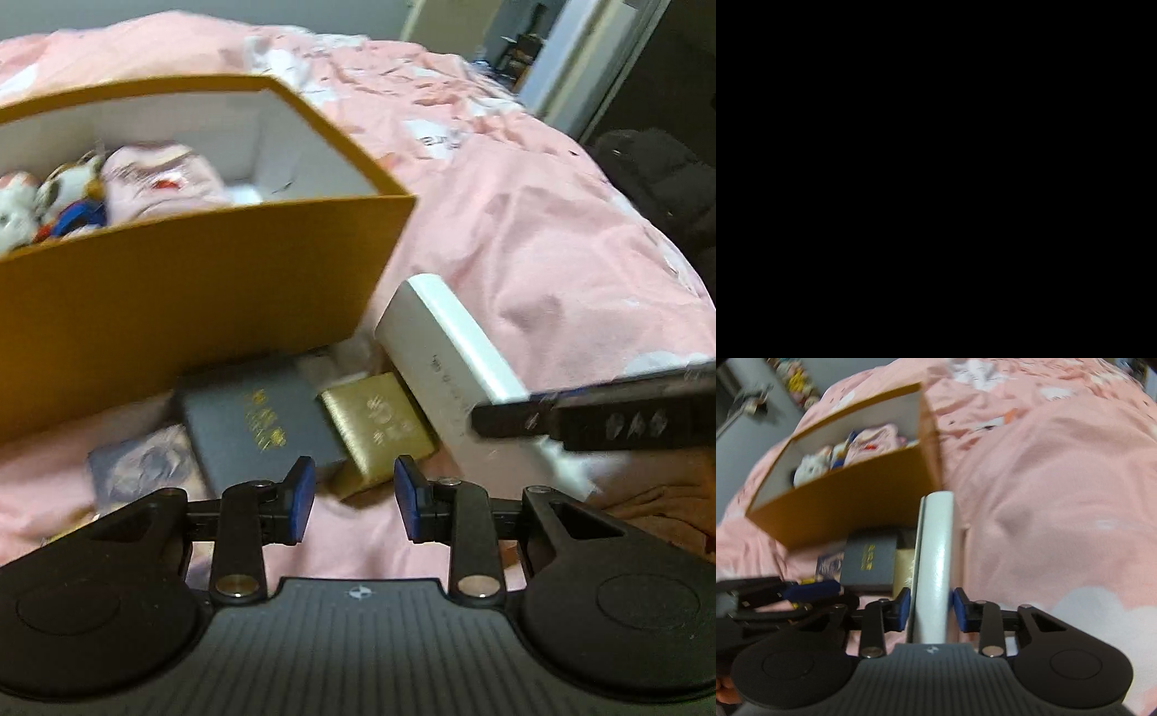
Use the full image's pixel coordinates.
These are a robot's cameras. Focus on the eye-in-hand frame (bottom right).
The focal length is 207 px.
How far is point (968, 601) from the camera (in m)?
0.108
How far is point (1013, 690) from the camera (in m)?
0.038
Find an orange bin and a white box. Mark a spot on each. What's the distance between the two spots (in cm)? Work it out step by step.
Orange bin: at (848, 501), depth ≈ 21.8 cm
White box: at (935, 567), depth ≈ 13.5 cm
Difference in the image plane ≈ 11.6 cm
Depth difference = 21.8 − 13.5 = 8.3 cm
Total distance = √(difference in the image plane² + depth difference²) = √(11.6² + 8.3²) = 14.3 cm
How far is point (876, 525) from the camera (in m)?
0.263
